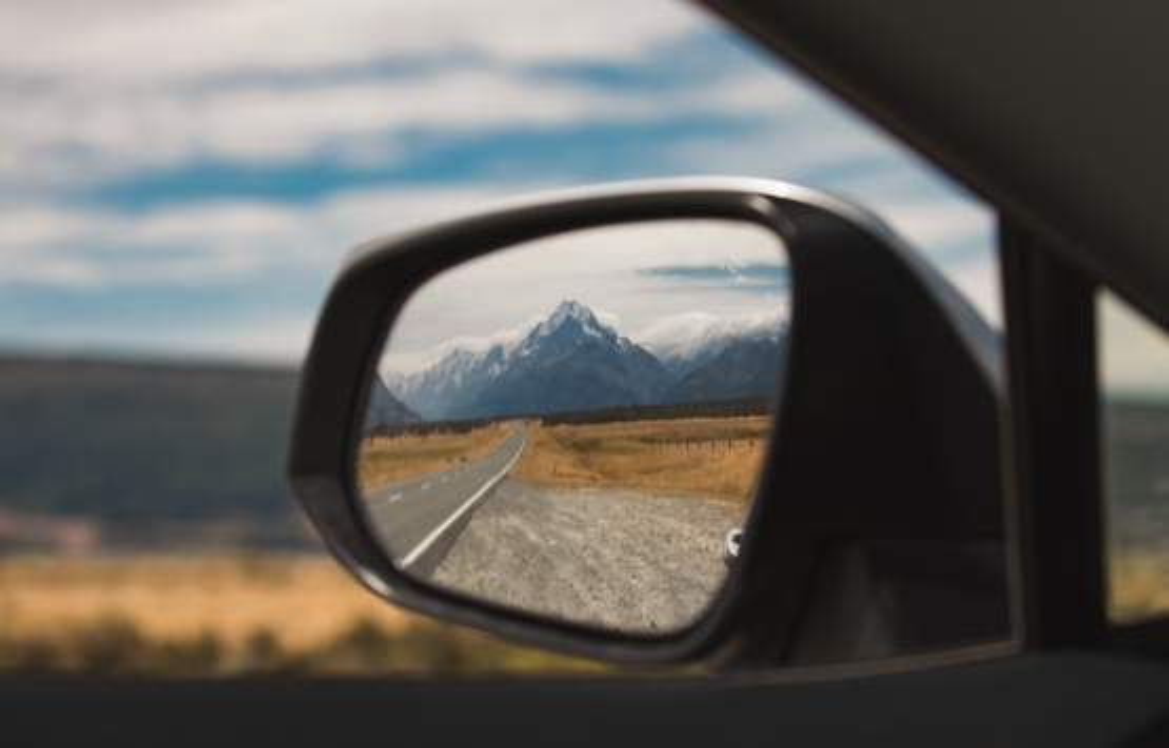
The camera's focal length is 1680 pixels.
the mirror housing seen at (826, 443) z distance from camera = 23.4 in
